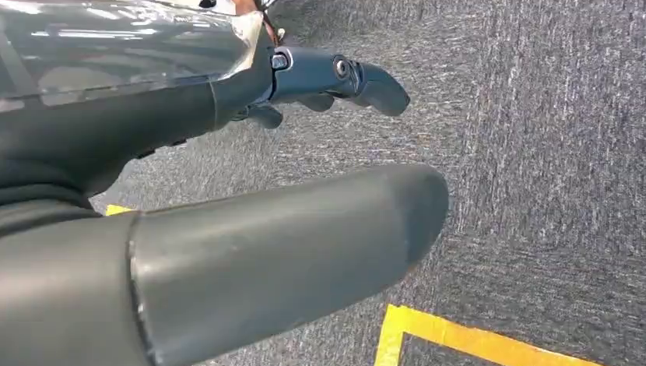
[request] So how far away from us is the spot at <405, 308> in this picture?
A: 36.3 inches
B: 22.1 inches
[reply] B
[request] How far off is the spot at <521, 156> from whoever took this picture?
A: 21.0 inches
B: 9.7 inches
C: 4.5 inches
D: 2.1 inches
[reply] A
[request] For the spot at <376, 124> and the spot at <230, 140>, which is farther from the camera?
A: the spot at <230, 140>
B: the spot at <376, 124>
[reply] A
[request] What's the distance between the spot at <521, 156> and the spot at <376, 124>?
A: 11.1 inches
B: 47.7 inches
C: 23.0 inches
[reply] A
